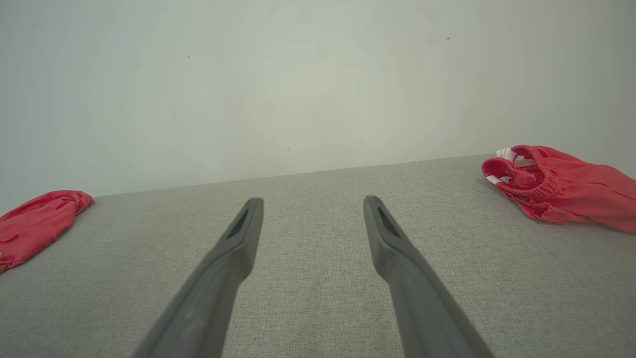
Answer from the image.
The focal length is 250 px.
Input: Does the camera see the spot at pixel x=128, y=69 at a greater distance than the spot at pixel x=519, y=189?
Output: Yes.
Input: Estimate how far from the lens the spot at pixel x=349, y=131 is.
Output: 637 millimeters.
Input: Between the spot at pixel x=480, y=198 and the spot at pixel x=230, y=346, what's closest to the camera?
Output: The spot at pixel x=230, y=346.
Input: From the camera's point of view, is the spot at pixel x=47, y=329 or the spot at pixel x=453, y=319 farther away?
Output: The spot at pixel x=47, y=329.
